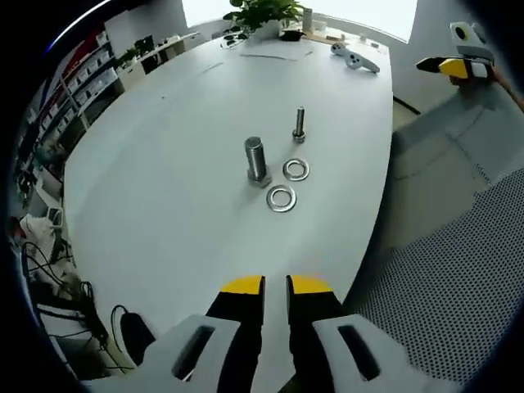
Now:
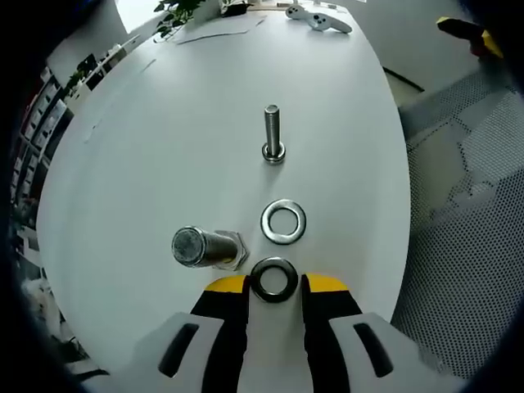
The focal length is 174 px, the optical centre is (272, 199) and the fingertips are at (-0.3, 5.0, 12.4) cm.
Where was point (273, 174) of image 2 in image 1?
[295, 147]
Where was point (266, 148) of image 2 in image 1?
[295, 132]
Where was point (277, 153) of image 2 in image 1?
[300, 134]
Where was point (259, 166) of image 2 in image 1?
[289, 142]
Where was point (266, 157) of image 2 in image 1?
[294, 136]
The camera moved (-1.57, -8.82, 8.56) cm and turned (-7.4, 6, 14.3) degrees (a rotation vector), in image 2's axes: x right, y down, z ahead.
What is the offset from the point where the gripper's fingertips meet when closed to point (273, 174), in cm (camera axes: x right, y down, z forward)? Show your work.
Same point in image 1: (295, 147)
Lens distortion: small
Corrected for the turn = (295, 147) rotated by (7.4, -6, -14.3) degrees = (260, 120)
Parallax in y = 120 - 174 = -54 px
Pixels from centre = 120 - 199 = -79 px
Depth = (focal length × move down - pixels from centre × move ahead) / parallax = (174 × (-8.82) - (-79) × 8.56) / (-54) = (-1534.68 - (-676.24)) / (-54) = -858.44 / (-54) = 15.9 cm
Right of the camera = (x - centre x) × depth / focal length = (273 - 272) × 15.9 / 174 = 0.1 cm
Down from the camera = (y - centre y) × depth / focal length = (174 - 199) × 15.9 / 174 = -2.3 cm
Offset = (right, down, depth) - fingertips = (0.1, -2.3, 15.9) - (-0.3, 5.0, 12.4) = (0.4, -7.3, 3.5) cm
Would the fingertips close on that exact spot? no
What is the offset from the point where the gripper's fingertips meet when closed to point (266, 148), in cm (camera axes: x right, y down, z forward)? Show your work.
Same point in image 1: (295, 132)
Lens distortion: too large to triangulate
Depth by eye ≈ 14.4 cm
Right of the camera = (x - centre x) × depth / focal length = (266 - 272) × 14.4 / 174 = -0.5 cm
Down from the camera = (y - centre y) × depth / focal length = (148 - 199) × 14.4 / 174 = -4.2 cm
Offset = (right, down, depth) - fingertips = (-0.5, -4.2, 14.4) - (-0.3, 5.0, 12.4) = (-0.2, -9.2, 2.0) cm
Would the fingertips close on that exact spot? no
